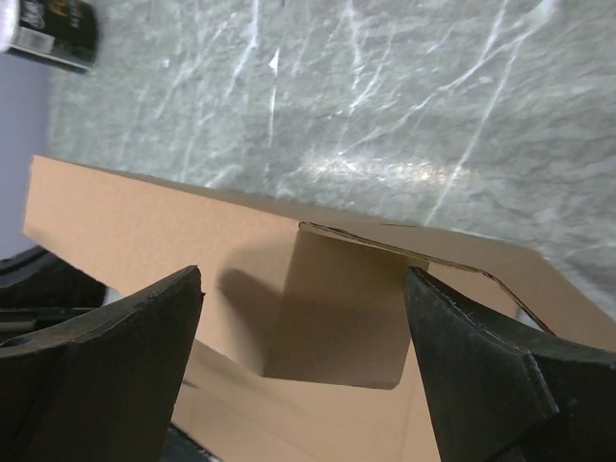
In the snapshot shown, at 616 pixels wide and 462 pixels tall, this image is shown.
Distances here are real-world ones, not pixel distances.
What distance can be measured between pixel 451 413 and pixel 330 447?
11.88 inches

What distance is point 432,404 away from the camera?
0.114m

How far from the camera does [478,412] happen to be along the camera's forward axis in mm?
81

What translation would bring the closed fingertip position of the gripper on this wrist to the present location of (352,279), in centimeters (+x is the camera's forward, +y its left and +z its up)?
(0.7, -2.1, -0.2)

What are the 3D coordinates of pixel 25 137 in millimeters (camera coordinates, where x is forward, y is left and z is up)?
(653, 505, 160)

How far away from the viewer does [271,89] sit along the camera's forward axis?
38.1cm

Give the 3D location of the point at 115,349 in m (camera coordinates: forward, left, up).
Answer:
(0.085, 0.045, -0.027)

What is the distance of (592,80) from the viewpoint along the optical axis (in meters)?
0.239

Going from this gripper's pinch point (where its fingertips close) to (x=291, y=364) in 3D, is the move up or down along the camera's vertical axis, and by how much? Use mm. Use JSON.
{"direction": "down", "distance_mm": 35}

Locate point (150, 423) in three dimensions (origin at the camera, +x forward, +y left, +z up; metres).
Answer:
(0.104, 0.045, -0.054)

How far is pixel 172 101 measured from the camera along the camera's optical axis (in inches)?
18.34

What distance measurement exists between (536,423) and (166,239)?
0.540 ft

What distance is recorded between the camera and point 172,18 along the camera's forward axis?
1.514 ft

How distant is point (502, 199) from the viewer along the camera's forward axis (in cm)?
27.0

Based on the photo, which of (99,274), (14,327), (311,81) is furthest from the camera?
(311,81)

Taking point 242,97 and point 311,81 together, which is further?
point 242,97

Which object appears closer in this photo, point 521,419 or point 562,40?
point 521,419

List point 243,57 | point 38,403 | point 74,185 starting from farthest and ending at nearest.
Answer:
point 243,57 > point 74,185 > point 38,403

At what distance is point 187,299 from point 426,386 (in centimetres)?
8.4

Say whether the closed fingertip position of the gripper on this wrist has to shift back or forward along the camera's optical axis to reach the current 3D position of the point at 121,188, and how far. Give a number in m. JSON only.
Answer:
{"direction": "forward", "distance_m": 0.060}

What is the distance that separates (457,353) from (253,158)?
33.6 centimetres

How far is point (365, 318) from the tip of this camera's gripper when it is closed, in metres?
0.037

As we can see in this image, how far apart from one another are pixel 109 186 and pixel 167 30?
34.1cm

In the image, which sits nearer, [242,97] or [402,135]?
[402,135]

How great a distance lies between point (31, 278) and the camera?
0.278 metres

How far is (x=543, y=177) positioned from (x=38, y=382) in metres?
0.286

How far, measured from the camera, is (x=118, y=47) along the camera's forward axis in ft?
1.726
